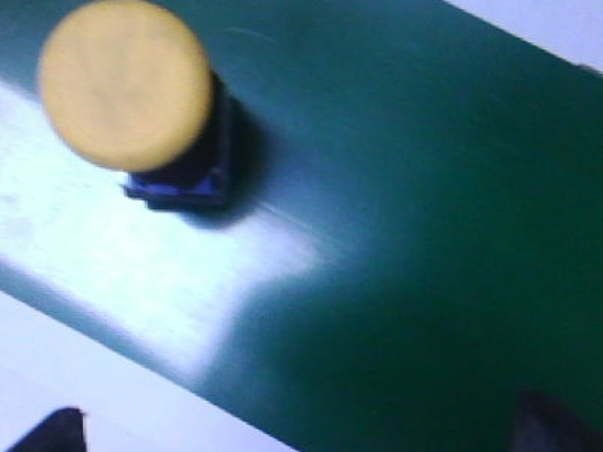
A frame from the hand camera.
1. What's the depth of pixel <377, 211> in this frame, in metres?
It's about 0.236m away.
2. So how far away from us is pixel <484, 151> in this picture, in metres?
I'd say 0.237m.
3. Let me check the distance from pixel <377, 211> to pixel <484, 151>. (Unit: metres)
That's roughly 0.039m.
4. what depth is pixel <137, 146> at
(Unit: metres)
That's 0.160m.
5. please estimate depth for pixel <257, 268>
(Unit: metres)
Roughly 0.235m.
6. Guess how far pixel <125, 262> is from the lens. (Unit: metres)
0.236m.
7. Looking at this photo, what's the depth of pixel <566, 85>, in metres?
About 0.238m.
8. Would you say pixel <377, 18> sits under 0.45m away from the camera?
yes
